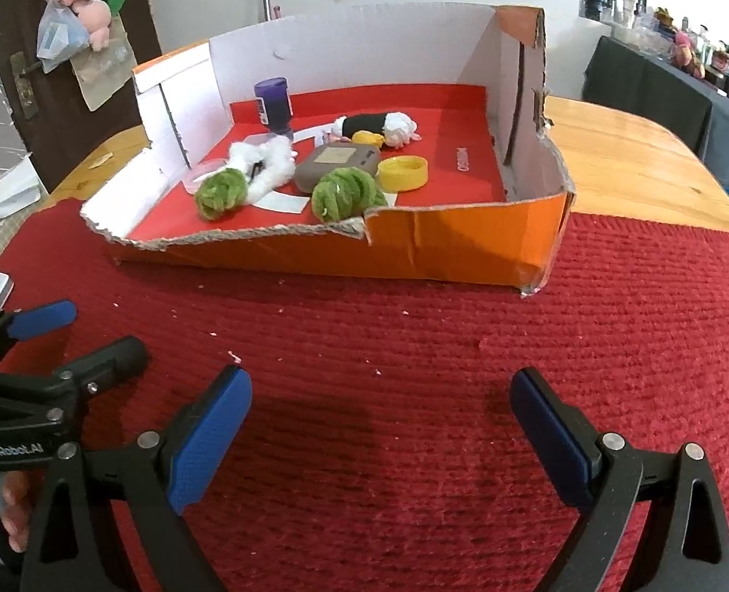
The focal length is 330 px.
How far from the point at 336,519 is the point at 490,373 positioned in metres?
0.078

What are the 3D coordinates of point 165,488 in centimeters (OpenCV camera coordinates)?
(-4.4, 4.3, 5.5)

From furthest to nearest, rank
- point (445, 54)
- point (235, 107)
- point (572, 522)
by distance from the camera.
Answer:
point (235, 107) > point (445, 54) > point (572, 522)

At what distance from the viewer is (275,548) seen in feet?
0.289

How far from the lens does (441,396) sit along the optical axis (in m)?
0.117

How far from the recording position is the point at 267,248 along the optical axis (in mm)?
123

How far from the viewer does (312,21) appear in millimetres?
216

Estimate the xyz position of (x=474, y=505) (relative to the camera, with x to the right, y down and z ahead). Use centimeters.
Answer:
(3.6, 7.1, 9.1)

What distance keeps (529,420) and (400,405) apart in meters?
0.047

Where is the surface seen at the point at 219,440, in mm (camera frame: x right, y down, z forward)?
(-44, 44, 87)

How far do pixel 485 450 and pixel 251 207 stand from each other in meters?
0.185

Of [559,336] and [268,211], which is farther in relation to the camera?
[268,211]

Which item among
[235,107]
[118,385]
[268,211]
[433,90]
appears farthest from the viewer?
[235,107]

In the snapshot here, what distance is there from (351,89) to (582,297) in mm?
256

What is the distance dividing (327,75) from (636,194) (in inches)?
11.15

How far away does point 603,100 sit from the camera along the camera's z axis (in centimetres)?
78.2

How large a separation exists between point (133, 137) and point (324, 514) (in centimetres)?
59.6

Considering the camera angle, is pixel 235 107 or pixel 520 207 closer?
pixel 520 207

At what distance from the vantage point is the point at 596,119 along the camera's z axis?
266 mm

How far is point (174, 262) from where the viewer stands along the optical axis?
0.580 feet

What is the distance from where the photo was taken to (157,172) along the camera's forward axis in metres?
0.221

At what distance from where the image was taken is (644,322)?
0.118 m

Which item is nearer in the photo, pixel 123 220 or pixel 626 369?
pixel 626 369
